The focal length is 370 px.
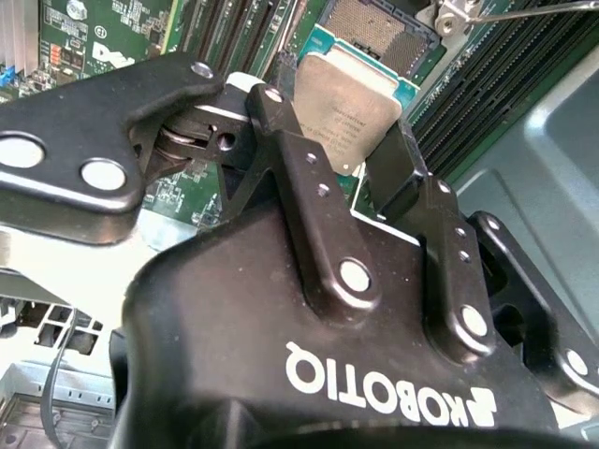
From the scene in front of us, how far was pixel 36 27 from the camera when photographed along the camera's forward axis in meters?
0.162

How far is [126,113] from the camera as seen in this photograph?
0.071m

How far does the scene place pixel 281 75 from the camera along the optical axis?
11.7 cm

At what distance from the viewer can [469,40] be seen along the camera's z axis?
166mm

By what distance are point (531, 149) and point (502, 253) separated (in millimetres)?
110

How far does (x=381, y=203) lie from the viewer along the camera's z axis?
126 mm

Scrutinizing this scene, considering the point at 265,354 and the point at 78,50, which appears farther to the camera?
the point at 78,50

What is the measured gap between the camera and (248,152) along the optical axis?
10.4 cm

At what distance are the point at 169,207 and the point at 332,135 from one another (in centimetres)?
14.3

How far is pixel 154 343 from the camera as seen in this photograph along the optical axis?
49 mm

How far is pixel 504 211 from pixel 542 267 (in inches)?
1.48

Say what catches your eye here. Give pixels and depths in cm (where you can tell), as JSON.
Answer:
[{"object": "cpu", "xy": [350, 97], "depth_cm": 12.7}, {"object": "thin silver rod", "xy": [533, 10]}]

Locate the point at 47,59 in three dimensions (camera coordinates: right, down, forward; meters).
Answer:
(-0.119, -0.078, 0.174)

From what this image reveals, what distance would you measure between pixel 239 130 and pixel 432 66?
0.389 ft

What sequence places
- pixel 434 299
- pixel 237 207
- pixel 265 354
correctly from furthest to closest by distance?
pixel 237 207
pixel 434 299
pixel 265 354

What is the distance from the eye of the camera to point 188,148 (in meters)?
0.098

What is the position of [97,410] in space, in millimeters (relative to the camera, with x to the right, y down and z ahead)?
(-147, 136, 269)

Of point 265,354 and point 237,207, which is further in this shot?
point 237,207
